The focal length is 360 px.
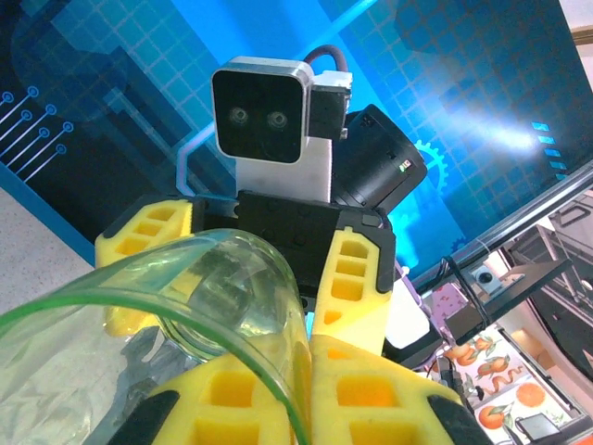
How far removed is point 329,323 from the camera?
0.118 metres

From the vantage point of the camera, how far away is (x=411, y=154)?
237 millimetres

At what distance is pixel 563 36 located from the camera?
2.096 ft

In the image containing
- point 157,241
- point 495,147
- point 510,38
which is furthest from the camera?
point 495,147

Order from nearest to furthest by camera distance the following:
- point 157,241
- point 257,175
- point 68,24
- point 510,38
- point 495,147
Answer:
point 157,241 → point 257,175 → point 68,24 → point 510,38 → point 495,147

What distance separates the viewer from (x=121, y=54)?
592 millimetres

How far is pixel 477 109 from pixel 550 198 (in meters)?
0.246

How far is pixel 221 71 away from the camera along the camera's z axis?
0.154 metres

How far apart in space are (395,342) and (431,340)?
4.7 centimetres

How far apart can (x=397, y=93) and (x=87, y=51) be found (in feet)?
1.747

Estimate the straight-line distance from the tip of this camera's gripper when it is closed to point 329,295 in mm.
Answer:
32

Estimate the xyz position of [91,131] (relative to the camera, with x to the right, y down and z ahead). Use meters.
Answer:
(-0.361, -0.160, 0.630)

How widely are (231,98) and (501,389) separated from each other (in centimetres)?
468.3

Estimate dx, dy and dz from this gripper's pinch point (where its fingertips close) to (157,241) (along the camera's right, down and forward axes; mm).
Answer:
(-57, -26, 51)

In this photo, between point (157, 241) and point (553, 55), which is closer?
point (157, 241)

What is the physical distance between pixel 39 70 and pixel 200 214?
0.603 m

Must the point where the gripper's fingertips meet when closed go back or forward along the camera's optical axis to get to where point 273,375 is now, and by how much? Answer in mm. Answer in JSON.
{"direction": "back", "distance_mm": 26}

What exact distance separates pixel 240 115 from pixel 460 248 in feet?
2.370

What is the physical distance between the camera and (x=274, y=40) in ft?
1.975

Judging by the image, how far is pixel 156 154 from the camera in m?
0.653

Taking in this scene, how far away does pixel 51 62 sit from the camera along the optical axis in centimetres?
58.8

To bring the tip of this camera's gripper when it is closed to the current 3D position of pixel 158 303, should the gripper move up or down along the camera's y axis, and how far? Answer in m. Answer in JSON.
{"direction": "up", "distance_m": 0.019}

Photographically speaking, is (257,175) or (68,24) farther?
(68,24)

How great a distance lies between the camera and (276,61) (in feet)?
0.535

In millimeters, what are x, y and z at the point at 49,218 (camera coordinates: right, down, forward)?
(-446, -7, 645)

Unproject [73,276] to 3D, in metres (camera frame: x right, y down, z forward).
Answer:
(-0.374, 0.092, 0.600)

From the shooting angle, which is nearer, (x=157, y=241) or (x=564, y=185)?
(x=157, y=241)
